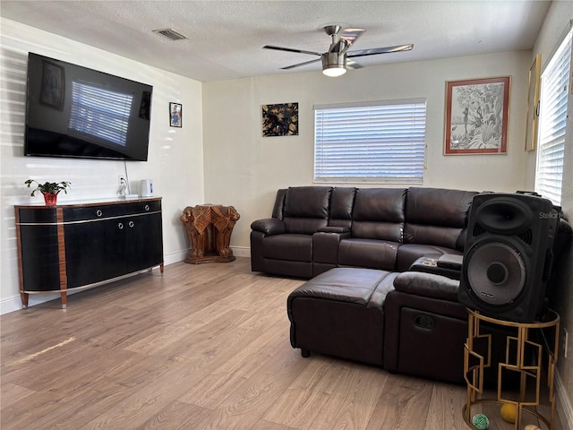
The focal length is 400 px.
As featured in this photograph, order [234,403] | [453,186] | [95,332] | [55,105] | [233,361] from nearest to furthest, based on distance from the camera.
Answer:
[234,403] → [233,361] → [95,332] → [55,105] → [453,186]

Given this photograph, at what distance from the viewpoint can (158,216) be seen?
4.63 metres

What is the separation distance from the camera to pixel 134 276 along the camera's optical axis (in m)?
4.74

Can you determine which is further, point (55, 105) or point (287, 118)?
point (287, 118)

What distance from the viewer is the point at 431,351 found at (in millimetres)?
2227

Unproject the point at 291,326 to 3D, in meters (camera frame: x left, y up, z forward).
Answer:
(-0.03, -0.75, 2.66)

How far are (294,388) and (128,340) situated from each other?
4.46 feet

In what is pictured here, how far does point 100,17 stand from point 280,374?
321cm

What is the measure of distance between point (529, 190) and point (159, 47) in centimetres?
409

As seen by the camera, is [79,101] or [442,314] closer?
[442,314]

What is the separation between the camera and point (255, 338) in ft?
9.73

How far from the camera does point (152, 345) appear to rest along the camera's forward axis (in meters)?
2.84

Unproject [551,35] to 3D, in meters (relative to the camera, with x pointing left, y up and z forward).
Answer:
(-1.99, 1.35, 2.98)

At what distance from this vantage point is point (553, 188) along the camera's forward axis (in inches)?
110

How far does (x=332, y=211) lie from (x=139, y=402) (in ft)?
10.8

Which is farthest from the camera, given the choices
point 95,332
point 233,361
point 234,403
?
point 95,332

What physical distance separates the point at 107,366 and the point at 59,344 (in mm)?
598

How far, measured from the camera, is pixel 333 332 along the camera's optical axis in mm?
2502

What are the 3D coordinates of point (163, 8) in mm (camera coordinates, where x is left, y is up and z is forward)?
(986, 1652, 3186)

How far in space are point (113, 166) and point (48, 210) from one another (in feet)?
3.93

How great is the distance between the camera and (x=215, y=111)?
5.95 meters

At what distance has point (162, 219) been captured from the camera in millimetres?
5168

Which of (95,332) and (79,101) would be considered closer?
(95,332)
